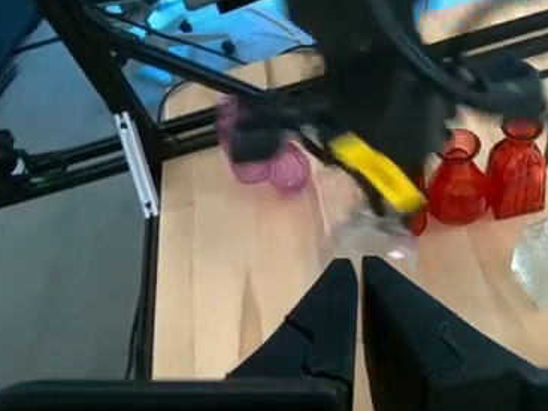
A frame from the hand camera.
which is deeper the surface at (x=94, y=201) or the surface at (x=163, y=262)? the surface at (x=94, y=201)
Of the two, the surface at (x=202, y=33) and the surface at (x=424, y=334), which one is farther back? the surface at (x=202, y=33)
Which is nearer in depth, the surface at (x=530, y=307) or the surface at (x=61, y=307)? the surface at (x=530, y=307)
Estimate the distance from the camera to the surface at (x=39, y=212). ~210 centimeters
